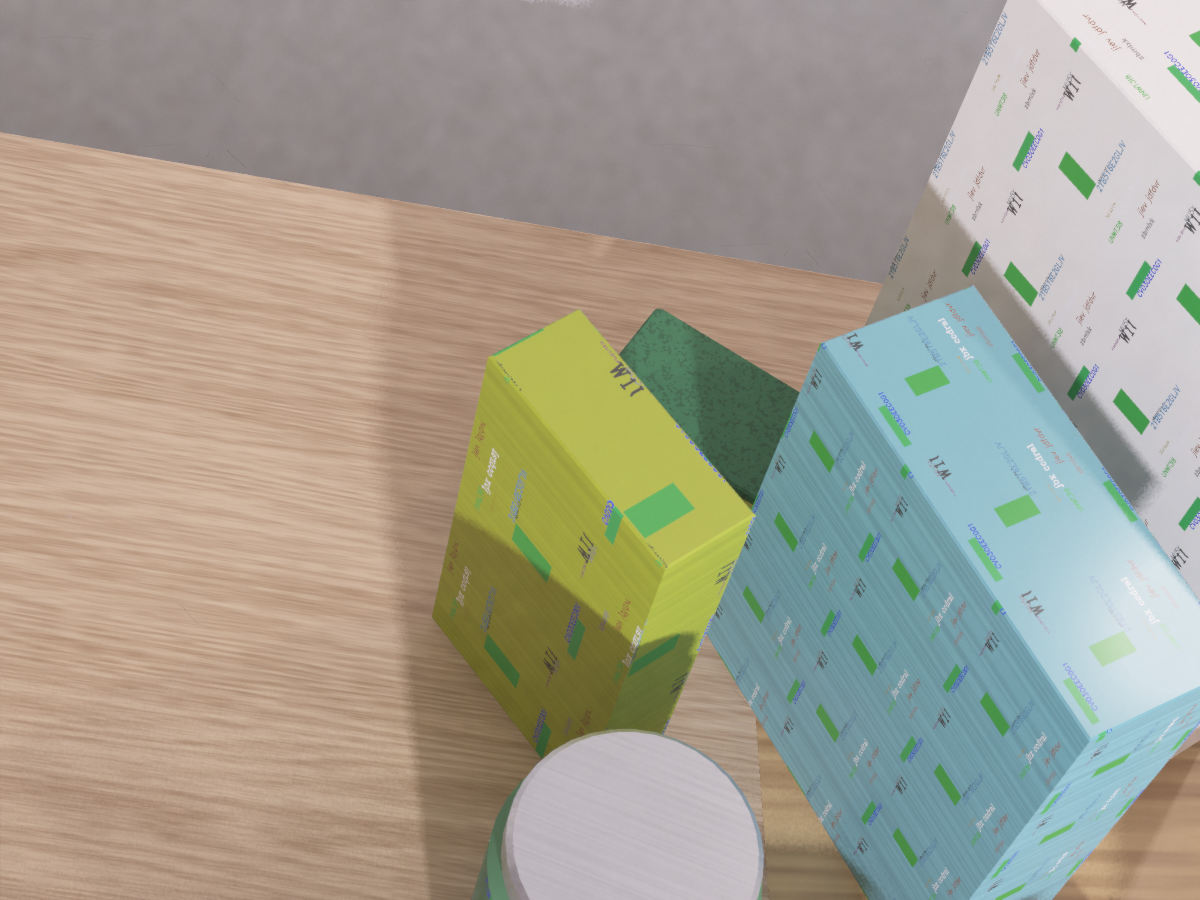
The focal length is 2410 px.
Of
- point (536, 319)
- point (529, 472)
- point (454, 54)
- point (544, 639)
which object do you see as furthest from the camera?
point (454, 54)

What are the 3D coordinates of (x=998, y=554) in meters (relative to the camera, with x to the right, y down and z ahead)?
(0.125, 0.033, 0.758)

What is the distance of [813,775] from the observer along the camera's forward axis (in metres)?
0.911

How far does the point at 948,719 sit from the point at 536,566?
0.495 ft

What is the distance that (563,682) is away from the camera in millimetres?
865

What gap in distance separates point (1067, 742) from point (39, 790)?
0.375 meters

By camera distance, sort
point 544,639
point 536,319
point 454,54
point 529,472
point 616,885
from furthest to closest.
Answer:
point 454,54 → point 536,319 → point 544,639 → point 529,472 → point 616,885

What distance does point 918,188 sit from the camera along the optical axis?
140.2 centimetres

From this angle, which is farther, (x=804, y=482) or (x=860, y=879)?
(x=860, y=879)

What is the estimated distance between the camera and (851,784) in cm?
88.5

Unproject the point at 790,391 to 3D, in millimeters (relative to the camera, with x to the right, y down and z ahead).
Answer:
(78, -24, 985)

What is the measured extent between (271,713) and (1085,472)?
0.322 m

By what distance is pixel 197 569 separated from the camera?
0.936m

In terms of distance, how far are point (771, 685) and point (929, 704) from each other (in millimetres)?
117

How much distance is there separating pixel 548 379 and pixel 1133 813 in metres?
0.321

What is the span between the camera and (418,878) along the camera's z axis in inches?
34.75

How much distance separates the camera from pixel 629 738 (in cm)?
75.9

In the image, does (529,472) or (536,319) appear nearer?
(529,472)

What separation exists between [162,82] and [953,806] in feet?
2.467

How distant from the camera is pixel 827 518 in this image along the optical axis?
2.723 feet

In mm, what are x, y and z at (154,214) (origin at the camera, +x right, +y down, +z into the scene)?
(-189, -100, 1024)

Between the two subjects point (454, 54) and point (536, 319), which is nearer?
point (536, 319)

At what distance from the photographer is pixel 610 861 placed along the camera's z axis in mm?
735
